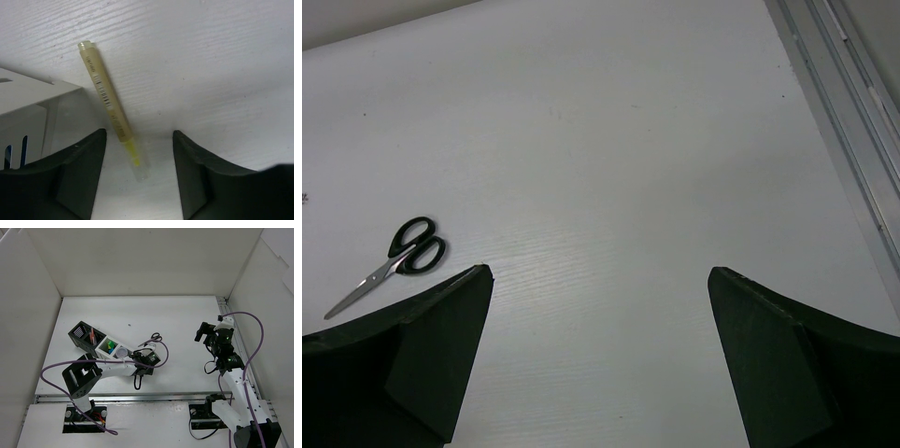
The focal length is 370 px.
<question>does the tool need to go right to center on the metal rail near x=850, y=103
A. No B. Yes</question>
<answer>B</answer>
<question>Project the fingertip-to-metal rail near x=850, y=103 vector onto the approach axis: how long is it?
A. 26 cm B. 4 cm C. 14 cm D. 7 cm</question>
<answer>A</answer>
